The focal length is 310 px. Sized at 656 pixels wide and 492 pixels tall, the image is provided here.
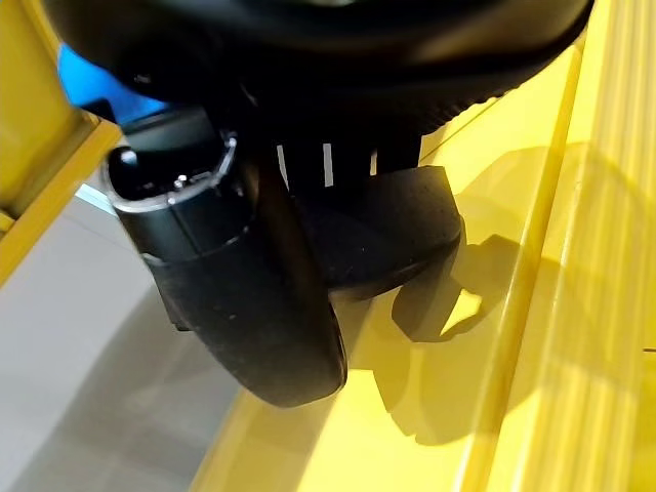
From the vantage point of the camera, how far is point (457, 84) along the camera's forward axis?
0.052 m

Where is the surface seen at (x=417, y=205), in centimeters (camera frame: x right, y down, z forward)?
(2.6, -1.4, 8.9)

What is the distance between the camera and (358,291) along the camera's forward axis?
0.079 meters

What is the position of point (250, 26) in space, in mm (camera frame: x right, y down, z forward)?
(-10, -30, 41)

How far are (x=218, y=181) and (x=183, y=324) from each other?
1.57 inches

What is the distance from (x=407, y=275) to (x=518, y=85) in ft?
0.157

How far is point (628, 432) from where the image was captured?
0.094 metres

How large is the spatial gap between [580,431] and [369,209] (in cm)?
9.2

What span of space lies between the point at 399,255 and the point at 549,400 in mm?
66

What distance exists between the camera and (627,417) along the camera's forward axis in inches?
3.74

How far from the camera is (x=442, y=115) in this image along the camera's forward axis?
0.060 metres

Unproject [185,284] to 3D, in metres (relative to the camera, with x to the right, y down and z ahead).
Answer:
(-0.025, 0.005, 0.055)

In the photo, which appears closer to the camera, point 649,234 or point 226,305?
point 226,305

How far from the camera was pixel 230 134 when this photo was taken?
5.0cm

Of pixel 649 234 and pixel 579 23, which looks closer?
pixel 579 23

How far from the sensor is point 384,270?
80 mm

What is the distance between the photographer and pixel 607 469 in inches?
3.51

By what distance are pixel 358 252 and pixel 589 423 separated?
90 mm

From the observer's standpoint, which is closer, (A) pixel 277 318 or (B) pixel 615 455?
(A) pixel 277 318

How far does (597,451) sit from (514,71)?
0.110m

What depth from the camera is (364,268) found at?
7.9 cm
